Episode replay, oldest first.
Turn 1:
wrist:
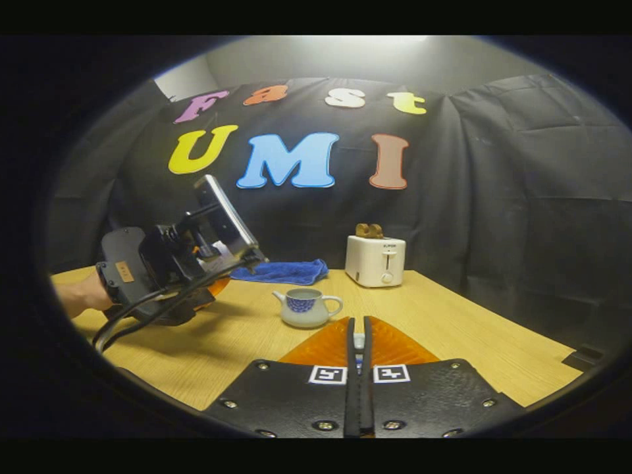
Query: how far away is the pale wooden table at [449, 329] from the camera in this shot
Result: approximately 25.8 centimeters
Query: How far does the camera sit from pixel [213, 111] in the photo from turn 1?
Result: approximately 78.2 centimeters
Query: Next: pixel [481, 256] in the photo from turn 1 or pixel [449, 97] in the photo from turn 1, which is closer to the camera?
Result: pixel [481, 256] in the photo from turn 1
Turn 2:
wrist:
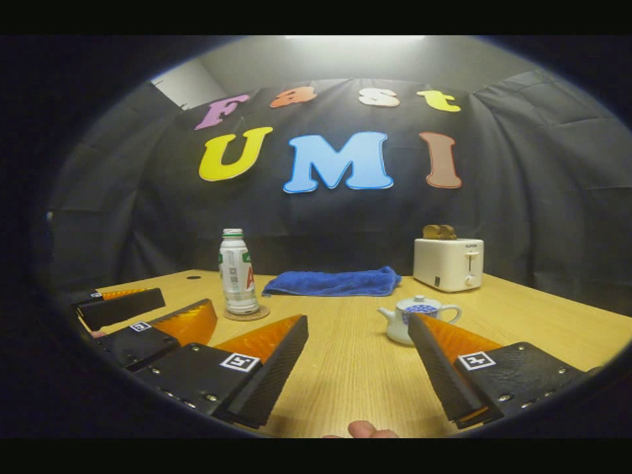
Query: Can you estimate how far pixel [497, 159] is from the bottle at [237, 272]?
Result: approximately 95.0 centimeters
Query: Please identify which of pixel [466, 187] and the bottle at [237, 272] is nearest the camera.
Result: the bottle at [237, 272]
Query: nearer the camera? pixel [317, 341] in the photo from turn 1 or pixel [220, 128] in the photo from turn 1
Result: pixel [317, 341] in the photo from turn 1
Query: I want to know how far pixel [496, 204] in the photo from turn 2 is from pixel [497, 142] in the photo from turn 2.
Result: approximately 32.5 centimeters
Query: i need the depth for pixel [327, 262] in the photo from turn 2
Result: approximately 67.6 centimeters
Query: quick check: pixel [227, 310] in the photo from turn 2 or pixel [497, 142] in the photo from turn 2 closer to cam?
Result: pixel [227, 310] in the photo from turn 2
